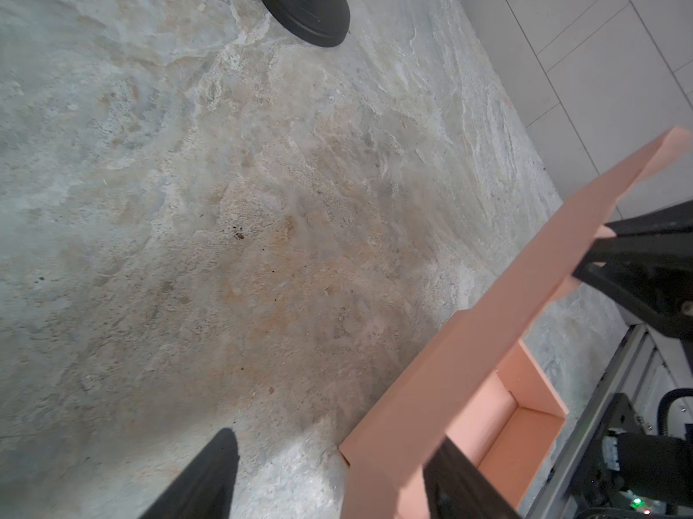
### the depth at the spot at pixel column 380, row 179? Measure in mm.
It's about 325 millimeters away.

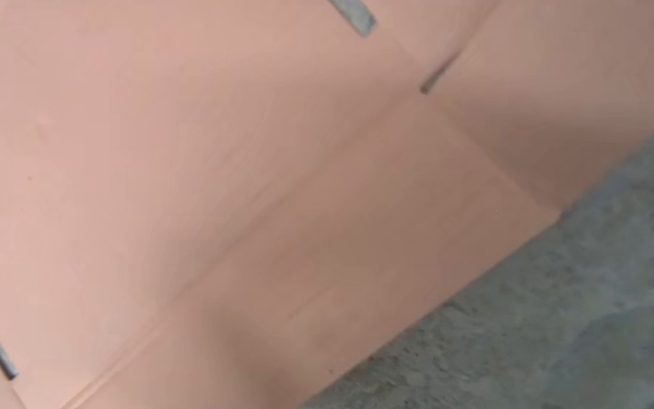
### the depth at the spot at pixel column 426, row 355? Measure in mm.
It's about 134 millimeters away.

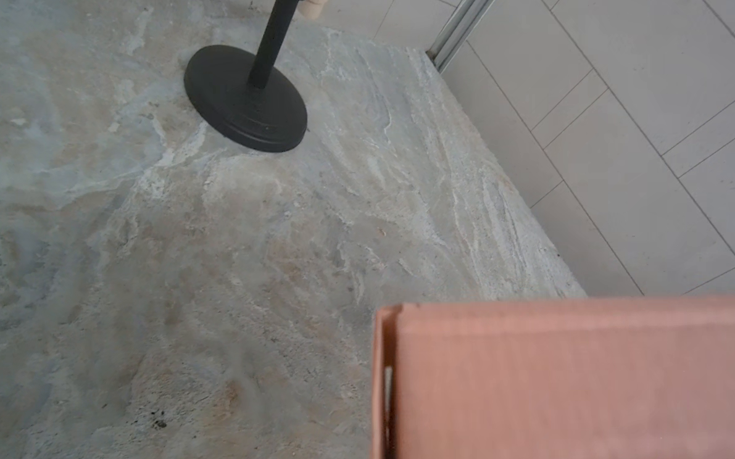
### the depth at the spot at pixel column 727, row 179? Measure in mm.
It's about 541 millimeters away.

